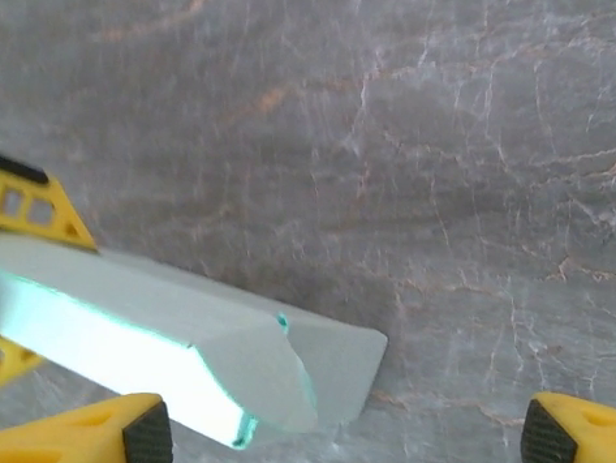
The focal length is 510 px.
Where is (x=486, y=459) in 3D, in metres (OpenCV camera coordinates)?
(0.076, 0.097, 0.212)

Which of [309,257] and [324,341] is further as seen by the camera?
[309,257]

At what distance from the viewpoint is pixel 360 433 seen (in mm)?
237

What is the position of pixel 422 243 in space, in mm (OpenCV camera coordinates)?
(57, 6, 249)

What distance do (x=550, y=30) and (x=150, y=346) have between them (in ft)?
0.784

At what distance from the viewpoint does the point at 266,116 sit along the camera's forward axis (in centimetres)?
31.3

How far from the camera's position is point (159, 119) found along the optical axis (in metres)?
0.350

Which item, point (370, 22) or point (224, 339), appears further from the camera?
point (370, 22)

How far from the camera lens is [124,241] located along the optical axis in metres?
0.333

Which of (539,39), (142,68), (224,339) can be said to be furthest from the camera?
(142,68)

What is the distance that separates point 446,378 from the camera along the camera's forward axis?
227mm

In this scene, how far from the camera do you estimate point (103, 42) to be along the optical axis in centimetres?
40.0

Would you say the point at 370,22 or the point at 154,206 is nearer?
the point at 370,22

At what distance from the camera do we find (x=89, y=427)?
0.080 metres

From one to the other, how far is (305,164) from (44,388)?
213mm

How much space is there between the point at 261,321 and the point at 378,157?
0.151 metres

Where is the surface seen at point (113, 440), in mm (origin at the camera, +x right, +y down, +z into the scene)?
(-28, 30, 76)

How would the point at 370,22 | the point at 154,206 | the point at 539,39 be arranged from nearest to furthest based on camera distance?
the point at 539,39, the point at 370,22, the point at 154,206

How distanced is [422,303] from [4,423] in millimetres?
275

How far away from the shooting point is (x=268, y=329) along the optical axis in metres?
0.146

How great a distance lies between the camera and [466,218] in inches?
9.58

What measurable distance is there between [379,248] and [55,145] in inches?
10.58

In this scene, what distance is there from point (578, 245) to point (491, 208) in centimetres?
4.2
